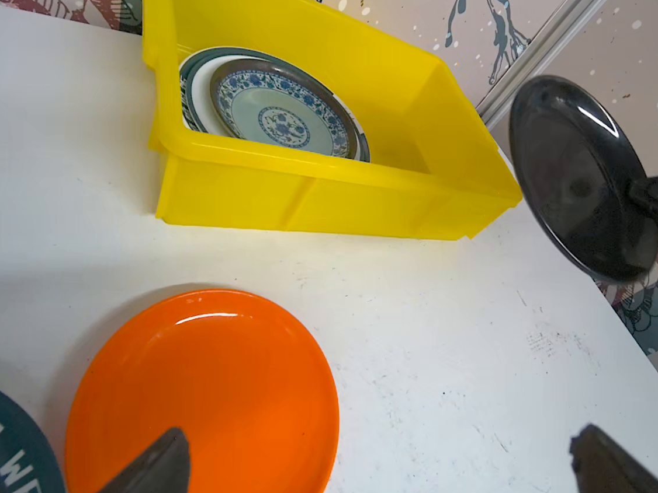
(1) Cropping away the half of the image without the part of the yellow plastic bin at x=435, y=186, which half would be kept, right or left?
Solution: right
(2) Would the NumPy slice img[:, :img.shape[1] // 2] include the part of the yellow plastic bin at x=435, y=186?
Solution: no
